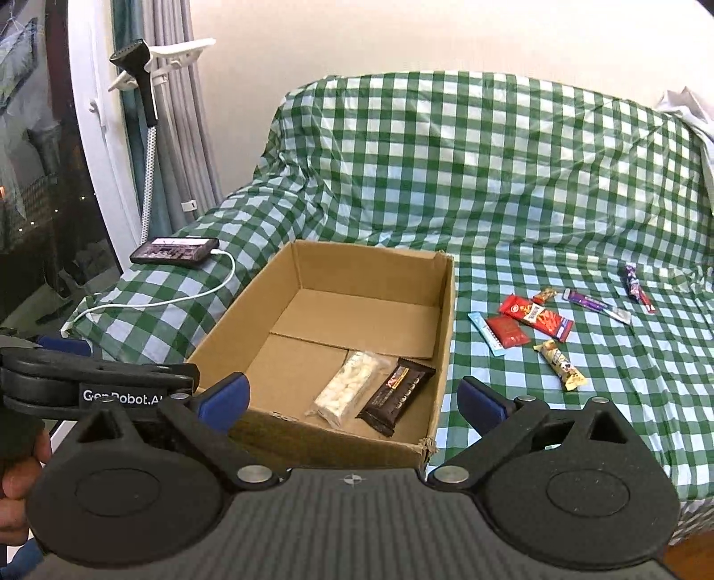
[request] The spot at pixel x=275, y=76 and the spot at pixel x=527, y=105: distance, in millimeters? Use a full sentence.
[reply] The straight-line distance between the spot at pixel x=275, y=76 and the spot at pixel x=527, y=105 is 743 mm.
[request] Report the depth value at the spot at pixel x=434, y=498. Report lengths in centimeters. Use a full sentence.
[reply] The depth of the spot at pixel x=434, y=498 is 5 cm.
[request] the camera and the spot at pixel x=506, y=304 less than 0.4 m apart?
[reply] nope
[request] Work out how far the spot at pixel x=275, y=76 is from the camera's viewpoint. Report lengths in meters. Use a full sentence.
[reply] The estimated depth of the spot at pixel x=275, y=76 from the camera is 0.86 m.
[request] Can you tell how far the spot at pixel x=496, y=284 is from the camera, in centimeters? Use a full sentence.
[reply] Along the camera's viewing axis, the spot at pixel x=496, y=284 is 65 cm out.
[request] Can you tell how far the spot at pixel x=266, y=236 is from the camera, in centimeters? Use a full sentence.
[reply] Seen from the camera, the spot at pixel x=266, y=236 lies at a depth of 63 cm.
